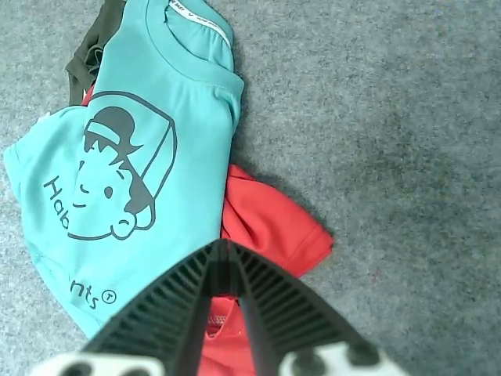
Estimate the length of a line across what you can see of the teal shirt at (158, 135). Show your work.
True size ≈ 27.2 cm
Endpoints: (42, 278), (230, 49)
Apparent size = sqrt((230 - 42)^2 + (278 - 49)^2) = 296 px
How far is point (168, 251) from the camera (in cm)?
26.8
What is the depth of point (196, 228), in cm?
26.3
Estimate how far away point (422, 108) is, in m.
0.291
